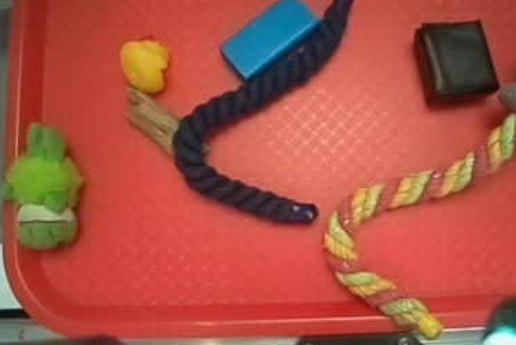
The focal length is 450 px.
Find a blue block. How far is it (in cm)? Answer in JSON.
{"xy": [283, 26], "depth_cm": 31.1}
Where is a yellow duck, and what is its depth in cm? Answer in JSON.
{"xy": [146, 55], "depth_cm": 30.1}
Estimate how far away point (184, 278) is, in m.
0.31
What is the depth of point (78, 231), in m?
0.31
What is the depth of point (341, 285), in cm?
30.9
